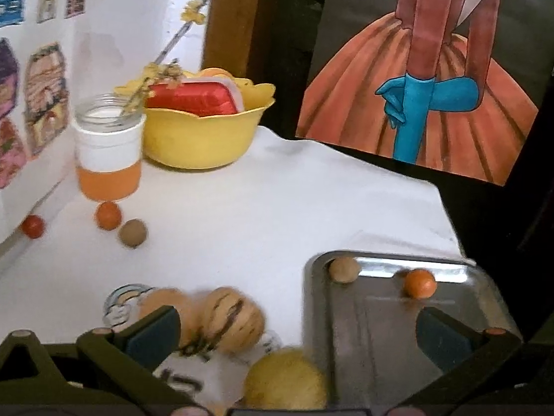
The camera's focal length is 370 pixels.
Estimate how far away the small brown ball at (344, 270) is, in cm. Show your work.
Real size: about 3.2 cm
Opposite edges: (328, 270), (360, 270)
Size in the image = 360 - 328 = 32 px
Depth = focal length * real size / size in the image = 370 * 3.2 / 32 = 37.0 cm
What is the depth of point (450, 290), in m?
0.371
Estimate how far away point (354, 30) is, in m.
0.722
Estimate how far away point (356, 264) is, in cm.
36.0
